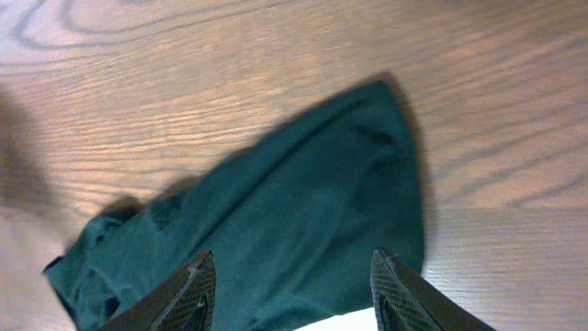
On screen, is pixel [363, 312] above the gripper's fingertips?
No.
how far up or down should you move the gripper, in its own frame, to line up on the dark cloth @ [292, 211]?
Down 6.3 centimetres.
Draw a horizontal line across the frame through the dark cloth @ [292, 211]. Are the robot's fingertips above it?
No.
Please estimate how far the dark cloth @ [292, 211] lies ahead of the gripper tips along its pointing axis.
13.2 centimetres.
